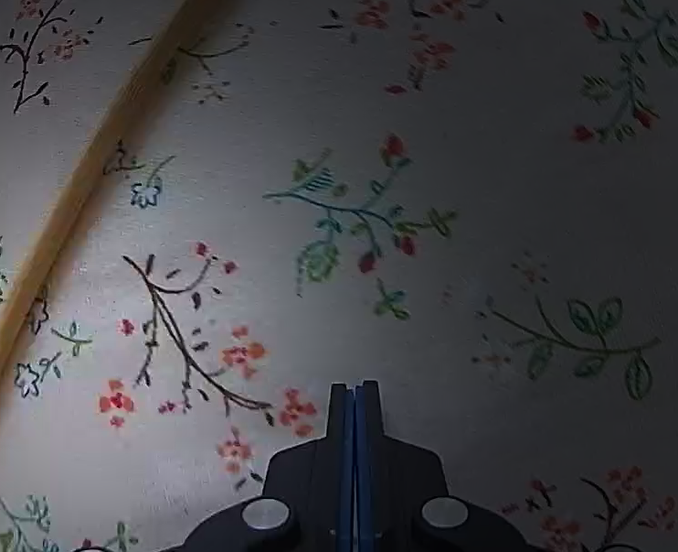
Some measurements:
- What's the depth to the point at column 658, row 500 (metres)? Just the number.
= 0.115
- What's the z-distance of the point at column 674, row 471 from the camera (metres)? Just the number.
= 0.116
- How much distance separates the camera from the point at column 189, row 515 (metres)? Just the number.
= 0.128
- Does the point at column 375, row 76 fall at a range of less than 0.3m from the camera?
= yes
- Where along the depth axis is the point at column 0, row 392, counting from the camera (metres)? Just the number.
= 0.137
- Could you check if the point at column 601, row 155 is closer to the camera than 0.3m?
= yes
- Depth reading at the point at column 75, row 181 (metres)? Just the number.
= 0.138
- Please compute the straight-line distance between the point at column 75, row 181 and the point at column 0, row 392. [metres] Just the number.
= 0.063
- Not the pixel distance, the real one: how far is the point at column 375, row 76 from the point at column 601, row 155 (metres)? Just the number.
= 0.060
